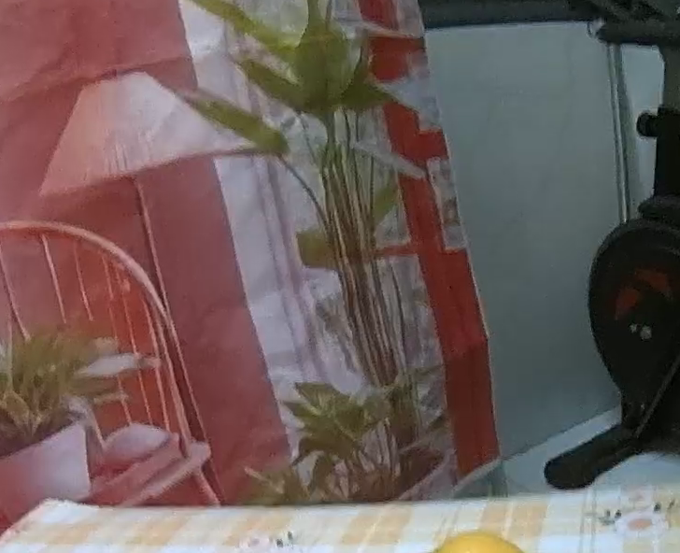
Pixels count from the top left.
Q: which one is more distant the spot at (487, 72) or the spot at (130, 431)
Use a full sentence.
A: In terms of distance to the camera, between the spot at (487, 72) and the spot at (130, 431) the larger belongs to the spot at (487, 72).
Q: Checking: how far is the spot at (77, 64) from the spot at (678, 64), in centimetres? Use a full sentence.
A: distance from the spot at (77, 64) to the spot at (678, 64) is roughly 99.0cm
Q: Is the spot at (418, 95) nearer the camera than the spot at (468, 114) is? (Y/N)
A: Y.
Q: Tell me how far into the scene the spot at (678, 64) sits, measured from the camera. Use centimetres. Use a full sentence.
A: Relative to the camera, the spot at (678, 64) sits at a depth of 113.8cm.
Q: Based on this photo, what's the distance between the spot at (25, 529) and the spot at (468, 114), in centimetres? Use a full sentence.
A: The distance of the spot at (25, 529) from the spot at (468, 114) is about 117.7cm.
